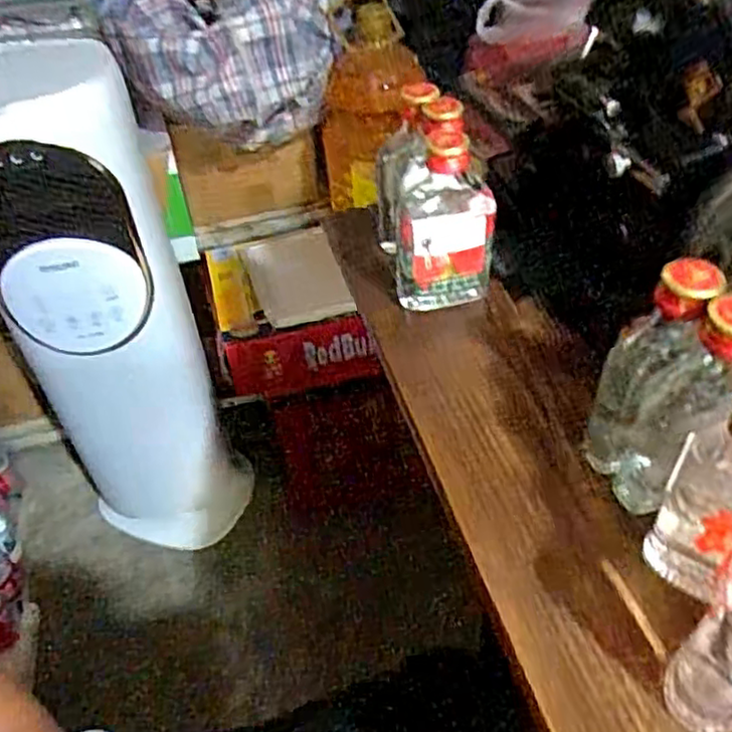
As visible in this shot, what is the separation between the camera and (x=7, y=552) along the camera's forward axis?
1.157 m

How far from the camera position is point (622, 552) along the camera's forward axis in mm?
380

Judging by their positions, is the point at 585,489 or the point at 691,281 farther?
the point at 585,489

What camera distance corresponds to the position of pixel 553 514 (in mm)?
405

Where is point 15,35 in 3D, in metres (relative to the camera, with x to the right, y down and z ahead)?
(-0.483, -0.454, 0.941)

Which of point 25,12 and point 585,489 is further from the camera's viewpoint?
point 25,12

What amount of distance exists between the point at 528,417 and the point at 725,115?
207 millimetres

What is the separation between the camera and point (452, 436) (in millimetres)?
465

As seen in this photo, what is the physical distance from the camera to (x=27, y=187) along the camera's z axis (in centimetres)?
76.3

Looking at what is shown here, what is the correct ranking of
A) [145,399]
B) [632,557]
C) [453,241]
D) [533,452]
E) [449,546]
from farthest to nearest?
[449,546] > [145,399] > [453,241] > [533,452] > [632,557]

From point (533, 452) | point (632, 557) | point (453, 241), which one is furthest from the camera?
point (453, 241)

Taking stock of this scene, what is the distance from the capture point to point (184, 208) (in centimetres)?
111.7

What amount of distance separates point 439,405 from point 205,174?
90.0cm

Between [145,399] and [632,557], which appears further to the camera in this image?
[145,399]

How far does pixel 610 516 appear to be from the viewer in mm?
398

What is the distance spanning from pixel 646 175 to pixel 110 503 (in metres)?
1.085

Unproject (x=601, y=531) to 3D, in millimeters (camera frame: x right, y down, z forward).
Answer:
(130, 91, 389)

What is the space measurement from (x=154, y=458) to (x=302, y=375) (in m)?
0.296

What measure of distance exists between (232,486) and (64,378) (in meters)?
0.380

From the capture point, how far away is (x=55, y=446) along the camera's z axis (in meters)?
1.404

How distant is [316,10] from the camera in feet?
3.335

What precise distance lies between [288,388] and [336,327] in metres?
0.189

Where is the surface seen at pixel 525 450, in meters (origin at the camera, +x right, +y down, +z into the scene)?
(0.101, 0.054, 0.447)
